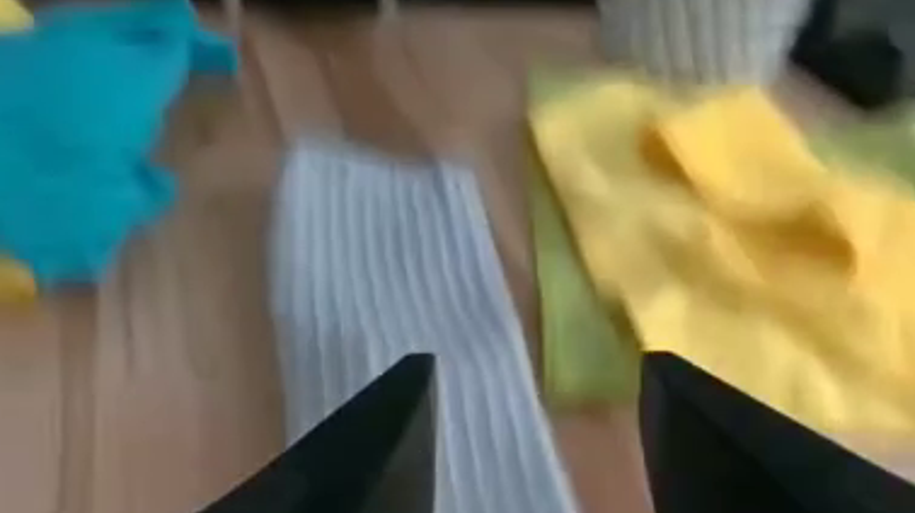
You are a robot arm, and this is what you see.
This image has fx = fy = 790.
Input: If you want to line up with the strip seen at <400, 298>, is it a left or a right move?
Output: Compared with the jaws, the strip seen at <400, 298> is off to the left.
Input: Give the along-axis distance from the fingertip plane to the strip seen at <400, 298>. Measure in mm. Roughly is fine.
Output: The axial distance from the jaws to the strip seen at <400, 298> is 197 millimeters.
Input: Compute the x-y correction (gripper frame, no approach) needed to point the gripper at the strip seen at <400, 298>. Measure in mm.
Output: The alignment correction needed for the strip seen at <400, 298> in the gripper's own frame is 40 millimeters to the left and 75 millimeters down.
